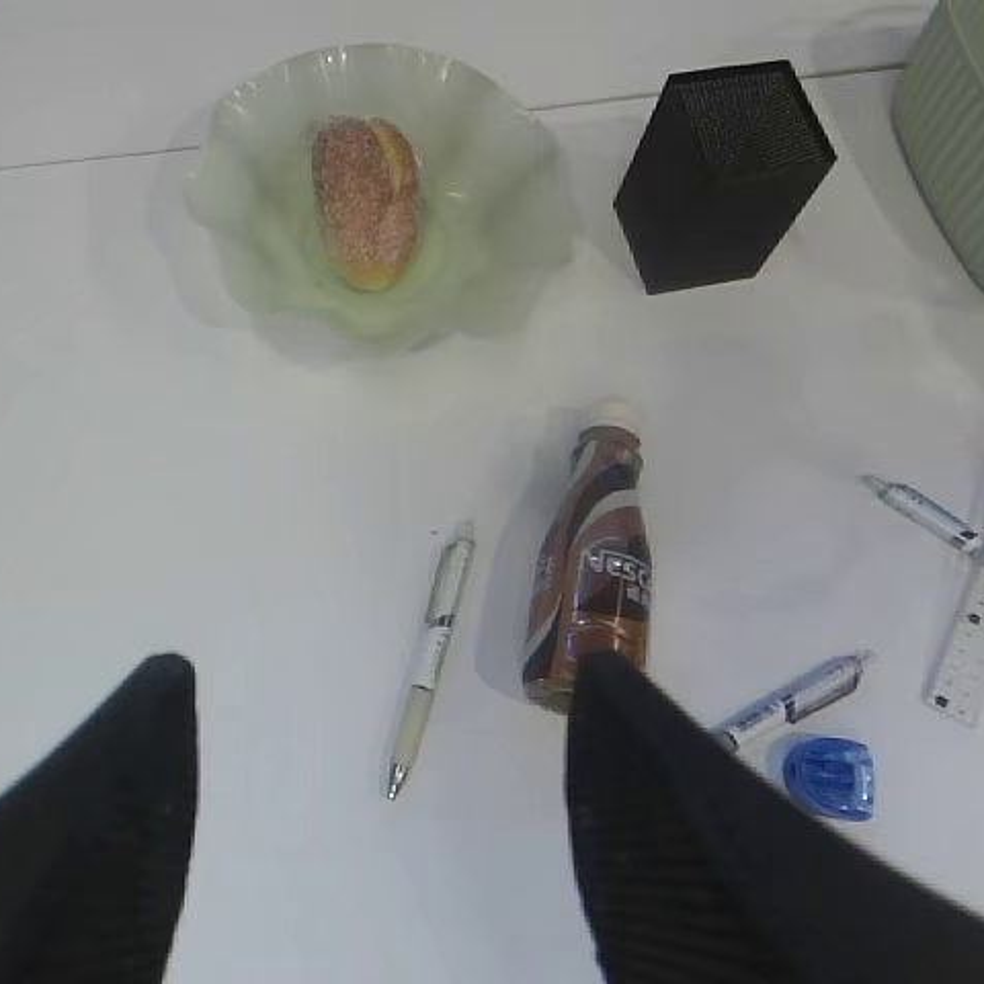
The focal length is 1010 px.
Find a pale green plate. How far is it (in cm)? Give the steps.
Pixel: (497, 210)
Edge pixels: (206, 146), (570, 246)
Span in the image = √((570 − 206)² + (246 − 146)²) = 377 px
Physical span ≈ 21.7 cm
Distance from the camera = focal length × physical span / span in the image = 1010 × 21.7 / 377 = 58.1 cm
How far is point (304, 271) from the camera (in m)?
0.610
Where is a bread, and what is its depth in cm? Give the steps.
Pixel: (365, 165)
Edge pixels: (362, 120), (371, 290)
Span in the image = √((371 − 362)² + (290 − 120)²) = 170 px
Physical span ≈ 9.7 cm
Distance from the camera = focal length × physical span / span in the image = 1010 × 9.7 / 170 = 57.6 cm
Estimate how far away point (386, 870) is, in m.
0.475
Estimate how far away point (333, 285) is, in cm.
60.3
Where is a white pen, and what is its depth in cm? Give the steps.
Pixel: (456, 558)
Edge pixels: (390, 797), (466, 523)
Span in the image = √((466 − 390)² + (797 − 523)²) = 284 px
Physical span ≈ 14.8 cm
Distance from the camera = focal length × physical span / span in the image = 1010 × 14.8 / 284 = 52.6 cm
